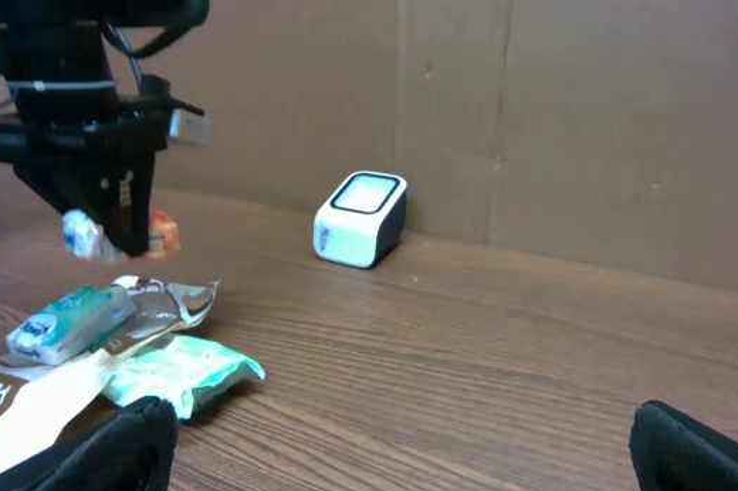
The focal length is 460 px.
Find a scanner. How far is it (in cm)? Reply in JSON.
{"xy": [359, 217], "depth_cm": 56.0}
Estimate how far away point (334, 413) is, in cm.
34.8
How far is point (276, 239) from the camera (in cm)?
64.6
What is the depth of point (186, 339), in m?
0.379
